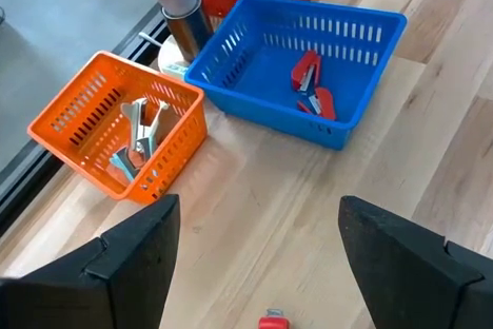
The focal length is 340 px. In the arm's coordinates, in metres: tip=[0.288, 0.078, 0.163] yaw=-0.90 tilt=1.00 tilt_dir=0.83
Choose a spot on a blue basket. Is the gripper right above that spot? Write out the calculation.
Blue basket: at (353, 28)
Spot straight below the gripper: (300, 316)
Offset right in the picture ≈ 0.075 m
Offset up in the picture ≈ 0.211 m
Picture right, in the arm's axes = (cos(yaw), sin(yaw)) = (cos(-0.90), sin(-0.90)) = (0.622, -0.783)
Picture up, in the arm's axes = (-sin(yaw), cos(yaw)) = (0.783, 0.622)
Move = offset right × picture right + offset up × picture up = 0.075 × (0.622, -0.783) + 0.211 × (0.783, 0.622) = (0.212, 0.073) m
Target = tip + move = (0.288, 0.078) + (0.212, 0.073) = (0.500, 0.151) m
Distance to move = √(0.212² + 0.073²) = 0.224 m
Lined up (within 0.02 m)? 0.224 ≥ 0.02, so no
